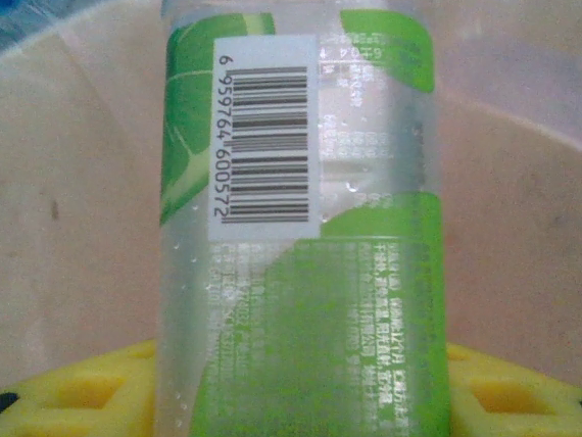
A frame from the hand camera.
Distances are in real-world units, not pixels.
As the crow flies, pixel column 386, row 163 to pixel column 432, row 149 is 10 mm.
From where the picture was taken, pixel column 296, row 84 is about 61 mm away.
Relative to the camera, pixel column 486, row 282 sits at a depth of 207 mm.
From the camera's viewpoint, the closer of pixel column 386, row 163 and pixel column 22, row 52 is pixel column 386, row 163.
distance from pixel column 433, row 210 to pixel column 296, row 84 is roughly 29 mm
